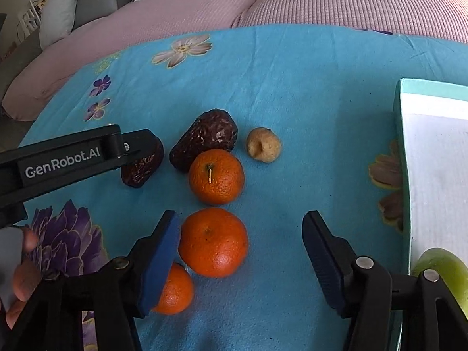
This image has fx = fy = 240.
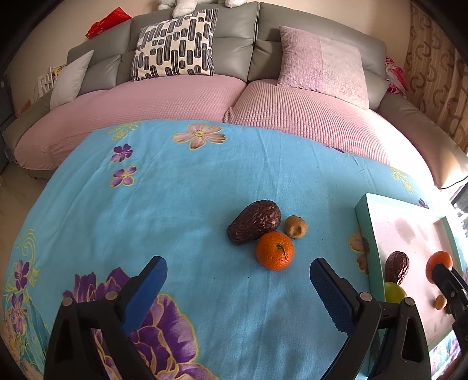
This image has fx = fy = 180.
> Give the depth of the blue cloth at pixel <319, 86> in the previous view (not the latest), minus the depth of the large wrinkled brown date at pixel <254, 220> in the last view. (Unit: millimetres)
32 mm
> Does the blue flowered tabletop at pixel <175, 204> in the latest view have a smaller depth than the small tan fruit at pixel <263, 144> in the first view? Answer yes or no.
no
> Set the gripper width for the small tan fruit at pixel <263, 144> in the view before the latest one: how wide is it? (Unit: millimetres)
25 mm
